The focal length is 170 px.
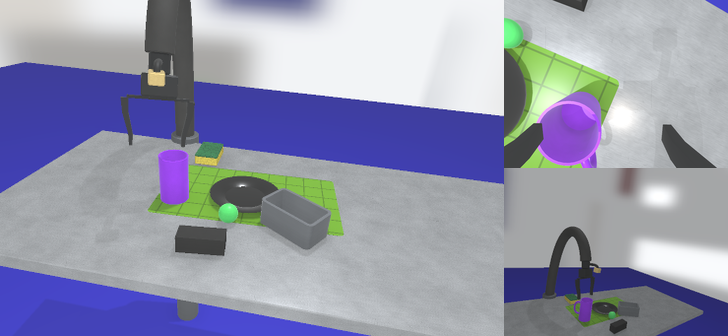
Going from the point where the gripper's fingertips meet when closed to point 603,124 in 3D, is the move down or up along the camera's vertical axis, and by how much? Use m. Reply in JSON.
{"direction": "down", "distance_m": 0.028}

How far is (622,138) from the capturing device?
0.291m

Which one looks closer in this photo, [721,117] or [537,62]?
[537,62]

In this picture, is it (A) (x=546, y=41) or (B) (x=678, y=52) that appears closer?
(A) (x=546, y=41)

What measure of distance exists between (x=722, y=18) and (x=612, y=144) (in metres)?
0.295

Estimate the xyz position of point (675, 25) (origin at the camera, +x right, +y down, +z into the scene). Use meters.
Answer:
(0.102, -0.100, 0.292)

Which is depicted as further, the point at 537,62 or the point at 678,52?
the point at 678,52

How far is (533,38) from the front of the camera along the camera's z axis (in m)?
0.271

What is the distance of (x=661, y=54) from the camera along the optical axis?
11.47 inches

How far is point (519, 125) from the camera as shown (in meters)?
0.274

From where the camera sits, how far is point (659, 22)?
0.289 meters

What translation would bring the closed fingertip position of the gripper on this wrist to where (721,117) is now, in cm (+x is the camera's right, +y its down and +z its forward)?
(20.4, 2.1, 16.3)

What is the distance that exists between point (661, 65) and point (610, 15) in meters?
0.122

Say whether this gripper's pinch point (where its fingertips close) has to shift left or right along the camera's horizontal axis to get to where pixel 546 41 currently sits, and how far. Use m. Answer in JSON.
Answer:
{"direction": "left", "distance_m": 0.102}

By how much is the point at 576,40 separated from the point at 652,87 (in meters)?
0.151

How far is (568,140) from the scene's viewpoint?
23.0 centimetres

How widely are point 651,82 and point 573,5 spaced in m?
0.177

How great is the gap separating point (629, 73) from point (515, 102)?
187 millimetres

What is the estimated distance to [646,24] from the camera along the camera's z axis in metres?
0.287

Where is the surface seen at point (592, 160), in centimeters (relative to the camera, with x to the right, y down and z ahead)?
(-3.1, 10.5, 23.0)

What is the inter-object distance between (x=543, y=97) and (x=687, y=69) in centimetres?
25.0

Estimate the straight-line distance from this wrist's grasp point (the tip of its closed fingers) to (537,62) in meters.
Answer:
0.189

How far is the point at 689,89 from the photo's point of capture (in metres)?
0.299

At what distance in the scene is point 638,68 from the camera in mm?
289

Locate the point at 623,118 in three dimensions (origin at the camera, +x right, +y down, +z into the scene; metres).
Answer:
(0.012, 0.059, 0.290)
